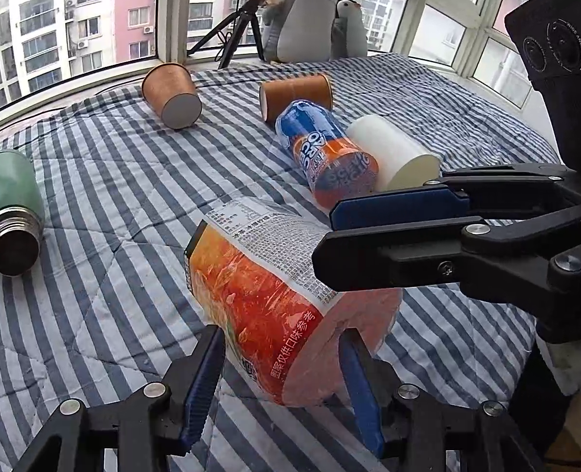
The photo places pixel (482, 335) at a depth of 22.0 cm.
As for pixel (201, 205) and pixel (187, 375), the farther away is pixel (201, 205).
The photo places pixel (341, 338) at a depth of 11.0 cm.
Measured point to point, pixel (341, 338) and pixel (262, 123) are 34.1 cm apart.
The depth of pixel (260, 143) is 35.0 cm.
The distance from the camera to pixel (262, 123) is 38.5 cm.
